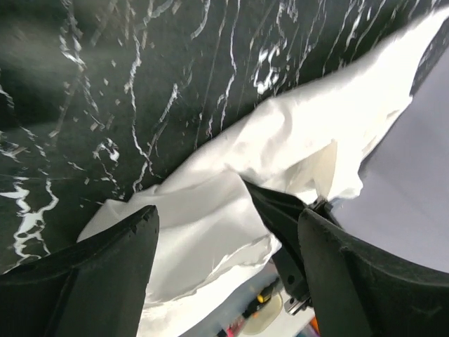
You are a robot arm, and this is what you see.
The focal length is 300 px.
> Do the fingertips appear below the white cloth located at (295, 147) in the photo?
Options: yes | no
yes
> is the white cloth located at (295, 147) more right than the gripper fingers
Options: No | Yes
Yes
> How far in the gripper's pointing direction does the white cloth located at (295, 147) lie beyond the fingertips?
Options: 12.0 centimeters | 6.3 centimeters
12.0 centimeters
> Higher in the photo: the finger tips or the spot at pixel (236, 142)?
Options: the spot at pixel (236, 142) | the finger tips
the spot at pixel (236, 142)
